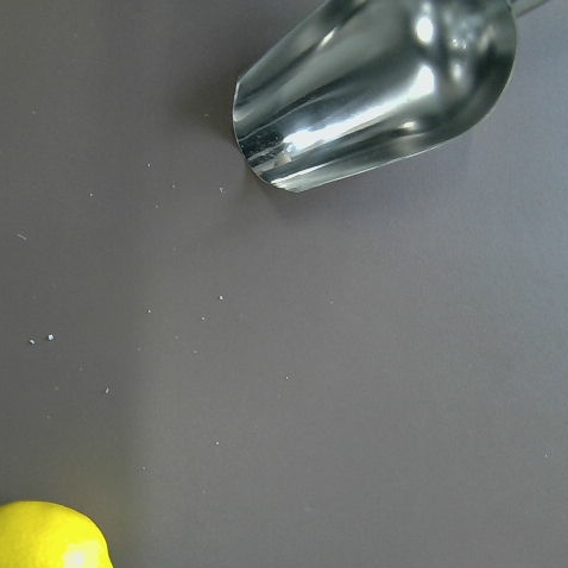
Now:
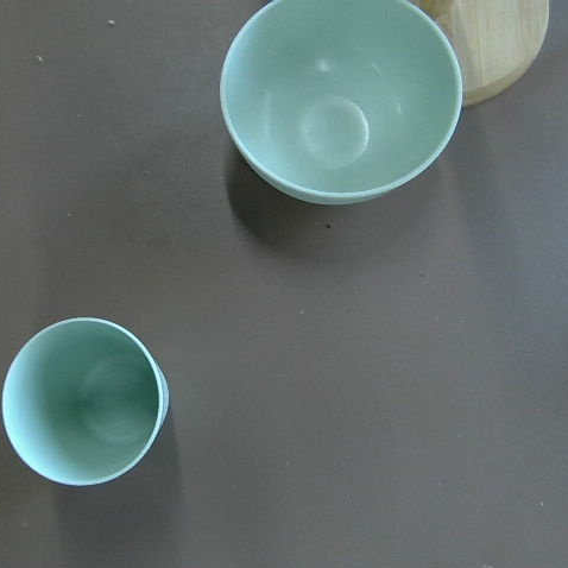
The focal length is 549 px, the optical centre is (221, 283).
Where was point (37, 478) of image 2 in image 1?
out of view
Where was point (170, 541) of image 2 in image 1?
out of view
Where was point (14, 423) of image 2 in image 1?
out of view
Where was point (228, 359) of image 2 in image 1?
out of view
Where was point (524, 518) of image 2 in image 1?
[70, 201]
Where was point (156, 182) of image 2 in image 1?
out of view
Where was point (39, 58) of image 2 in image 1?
out of view
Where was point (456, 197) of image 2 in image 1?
out of view
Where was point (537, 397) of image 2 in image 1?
[121, 95]
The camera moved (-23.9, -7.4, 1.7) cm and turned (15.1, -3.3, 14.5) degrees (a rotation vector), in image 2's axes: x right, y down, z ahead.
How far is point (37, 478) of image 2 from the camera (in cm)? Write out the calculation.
Same point in image 1: out of view, so can't triangulate
Depth by eye ≈ 33.1 cm
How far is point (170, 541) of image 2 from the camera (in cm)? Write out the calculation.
Same point in image 1: out of view, so can't triangulate
Depth by eye ≈ 31.9 cm
